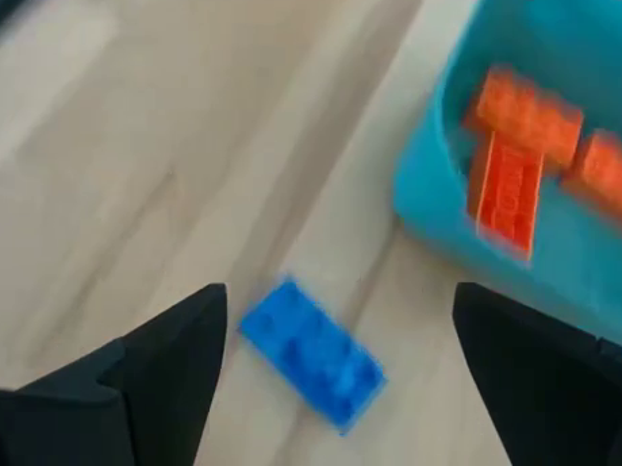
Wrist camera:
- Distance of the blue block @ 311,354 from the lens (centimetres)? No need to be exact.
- 18 cm.
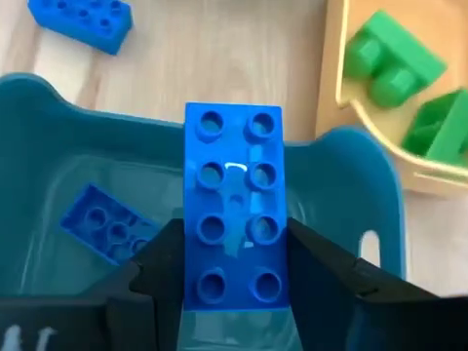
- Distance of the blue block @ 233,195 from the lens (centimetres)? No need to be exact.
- 9 cm.
